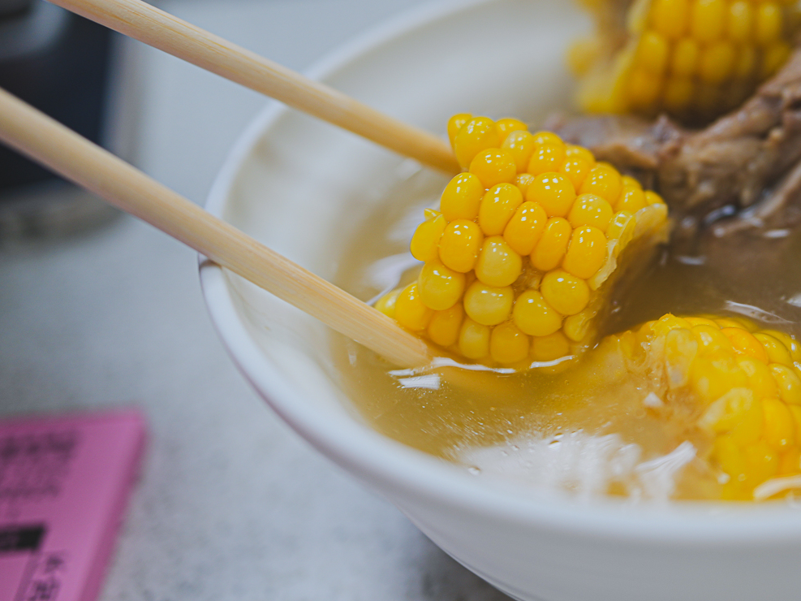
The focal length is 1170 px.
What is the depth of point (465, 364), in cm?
21.8
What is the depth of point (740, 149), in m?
0.24
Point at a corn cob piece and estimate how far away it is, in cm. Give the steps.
Location: (521, 245)
Edge pixels: (434, 343), (596, 162)
Span in pixels = √((596 − 434)² + (343 − 162)²) = 243 px
Actual span ≈ 4.3 cm
Distance = focal length × actual span ÷ span in pixels = 1170 × 4.3 ÷ 243 = 20.7 cm
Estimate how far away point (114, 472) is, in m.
0.24
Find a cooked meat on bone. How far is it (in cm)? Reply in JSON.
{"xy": [789, 128], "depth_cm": 24.5}
